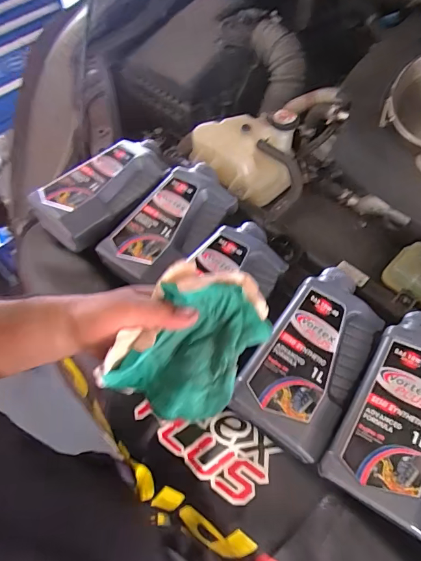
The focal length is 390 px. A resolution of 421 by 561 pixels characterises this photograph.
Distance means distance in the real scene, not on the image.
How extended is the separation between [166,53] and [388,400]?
85.0 centimetres

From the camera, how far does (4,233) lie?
1.345 m

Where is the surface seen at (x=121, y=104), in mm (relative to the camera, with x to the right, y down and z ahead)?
(-215, -424, 942)

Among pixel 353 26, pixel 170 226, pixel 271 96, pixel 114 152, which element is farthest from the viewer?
pixel 353 26

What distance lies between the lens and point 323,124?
0.728 metres

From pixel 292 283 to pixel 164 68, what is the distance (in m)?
0.631

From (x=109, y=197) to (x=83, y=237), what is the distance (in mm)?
78

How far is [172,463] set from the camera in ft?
1.577

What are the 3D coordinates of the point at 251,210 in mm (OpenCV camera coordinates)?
(66, -114, 632)

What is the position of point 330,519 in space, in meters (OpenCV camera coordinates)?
(0.125, 0.249, 0.404)

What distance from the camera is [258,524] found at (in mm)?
423

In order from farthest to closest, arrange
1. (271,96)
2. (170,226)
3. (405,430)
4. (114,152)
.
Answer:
(271,96) → (114,152) → (170,226) → (405,430)

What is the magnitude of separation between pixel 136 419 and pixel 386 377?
0.303 m

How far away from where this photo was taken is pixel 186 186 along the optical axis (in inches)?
23.38

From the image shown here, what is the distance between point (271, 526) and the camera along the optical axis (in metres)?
0.419

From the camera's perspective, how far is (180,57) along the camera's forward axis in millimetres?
904

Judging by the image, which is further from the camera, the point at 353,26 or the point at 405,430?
the point at 353,26

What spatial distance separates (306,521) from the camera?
40.9cm

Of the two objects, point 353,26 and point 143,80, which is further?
point 353,26

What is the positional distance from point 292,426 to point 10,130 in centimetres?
217.8

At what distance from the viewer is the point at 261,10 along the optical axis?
2.818ft

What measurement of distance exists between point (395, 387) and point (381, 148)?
0.410 m

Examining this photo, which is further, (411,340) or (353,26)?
(353,26)
